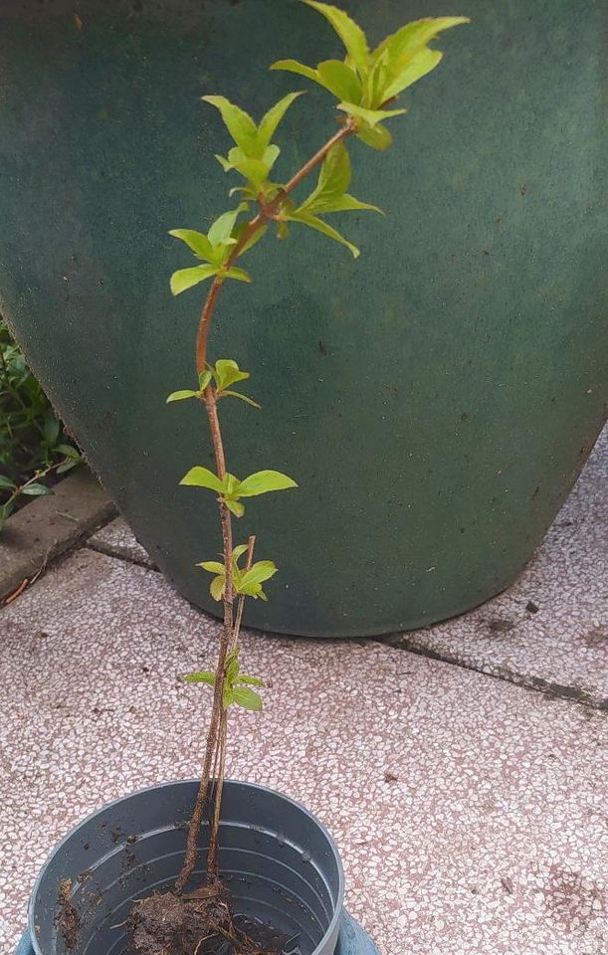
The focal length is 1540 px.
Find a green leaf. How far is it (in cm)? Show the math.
Position in the image: (415, 38)
Endpoints: (374, 56), (468, 17)
Span in pixels = √((468 − 374)² + (56 − 17)²) = 102 px
Real span ≈ 4.5 cm
Distance from the camera = focal length × real span ÷ span in pixels = 1540 × 4.5 ÷ 102 = 67.9 cm
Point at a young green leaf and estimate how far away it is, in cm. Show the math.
Position in the image: (333, 187)
Endpoints: (328, 212), (342, 144)
Span in pixels = √((342 − 328)² + (212 − 144)²) = 69 px
Real span ≈ 3.2 cm
Distance from the camera = focal length × real span ÷ span in pixels = 1540 × 3.2 ÷ 69 = 71.4 cm
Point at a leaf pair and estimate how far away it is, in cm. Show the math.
Position in the image: (237, 486)
Endpoints: (180, 483), (297, 486)
Span in pixels = √((297 − 180)² + (486 − 483)²) = 117 px
Real span ≈ 6.0 cm
Distance from the camera = focal length × real span ÷ span in pixels = 1540 × 6.0 ÷ 117 = 79.0 cm
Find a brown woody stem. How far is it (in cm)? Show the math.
Position in the image: (229, 595)
Endpoints: (181, 887), (348, 117)
Span in pixels = √((348 − 181)² + (887 − 117)²) = 788 px
Real span ≈ 44.8 cm
Distance from the camera = focal length × real span ÷ span in pixels = 1540 × 44.8 ÷ 788 = 87.6 cm
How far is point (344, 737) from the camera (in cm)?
117.4
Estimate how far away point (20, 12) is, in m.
1.00
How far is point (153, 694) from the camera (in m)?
1.24
